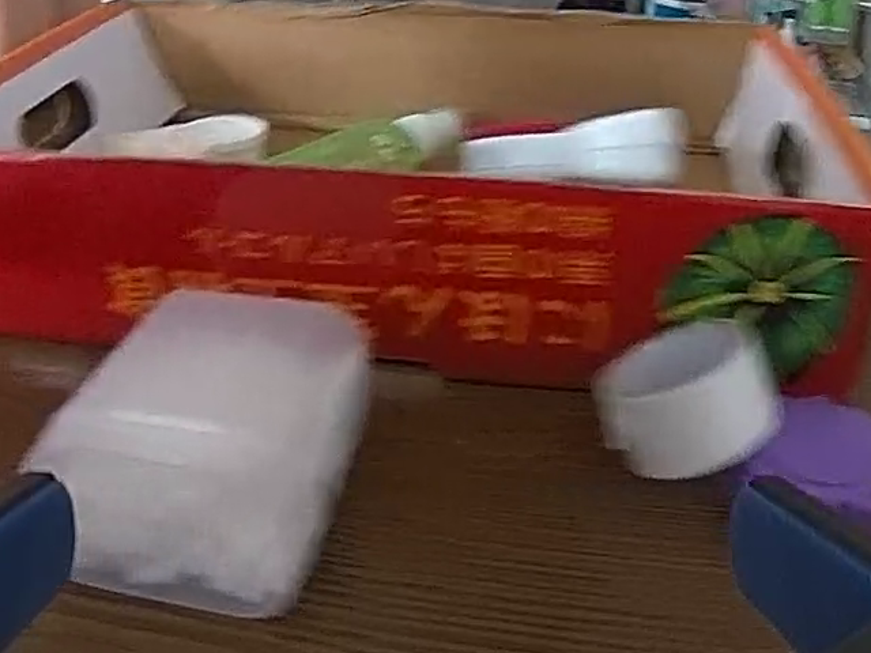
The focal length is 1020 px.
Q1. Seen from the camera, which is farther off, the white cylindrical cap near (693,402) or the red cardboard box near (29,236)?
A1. The red cardboard box.

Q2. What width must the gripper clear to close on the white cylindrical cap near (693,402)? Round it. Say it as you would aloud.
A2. Five centimetres.

